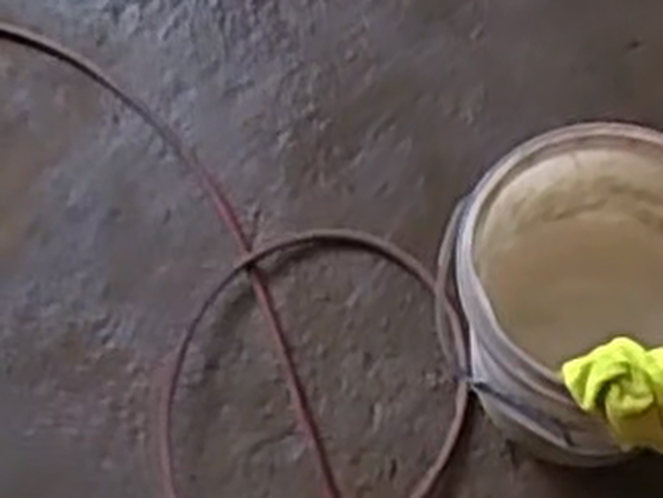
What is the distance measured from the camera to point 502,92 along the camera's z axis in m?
1.646

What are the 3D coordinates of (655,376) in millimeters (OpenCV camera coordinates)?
(291, 114, 1135)

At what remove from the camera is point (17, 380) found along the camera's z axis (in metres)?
1.533

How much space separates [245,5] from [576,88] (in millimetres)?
467

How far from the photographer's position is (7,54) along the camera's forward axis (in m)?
1.714

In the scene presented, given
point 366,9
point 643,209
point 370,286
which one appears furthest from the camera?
point 366,9

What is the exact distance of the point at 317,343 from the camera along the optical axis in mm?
1527

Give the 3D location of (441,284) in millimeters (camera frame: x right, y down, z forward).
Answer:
(122, 39, 1410)

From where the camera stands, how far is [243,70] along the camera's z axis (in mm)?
1698

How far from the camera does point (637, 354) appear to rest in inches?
45.08

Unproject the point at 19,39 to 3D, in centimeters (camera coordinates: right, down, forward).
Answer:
(-41.4, -27.9, 172.0)

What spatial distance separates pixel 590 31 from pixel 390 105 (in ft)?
0.937

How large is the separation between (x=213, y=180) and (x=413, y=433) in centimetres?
40.8

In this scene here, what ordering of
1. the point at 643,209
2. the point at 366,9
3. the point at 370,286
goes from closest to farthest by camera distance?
1. the point at 643,209
2. the point at 370,286
3. the point at 366,9

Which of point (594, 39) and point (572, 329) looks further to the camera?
point (594, 39)

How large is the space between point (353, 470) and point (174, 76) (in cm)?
58.1

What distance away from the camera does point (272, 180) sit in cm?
160.8

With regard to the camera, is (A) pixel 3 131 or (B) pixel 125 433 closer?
(B) pixel 125 433

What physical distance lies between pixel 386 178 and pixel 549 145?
33.4 cm

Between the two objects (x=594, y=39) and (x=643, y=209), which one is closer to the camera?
(x=643, y=209)

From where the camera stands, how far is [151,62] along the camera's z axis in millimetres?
1709

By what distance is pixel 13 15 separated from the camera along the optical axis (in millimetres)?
1735

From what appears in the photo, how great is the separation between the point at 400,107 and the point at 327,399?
39.7 cm
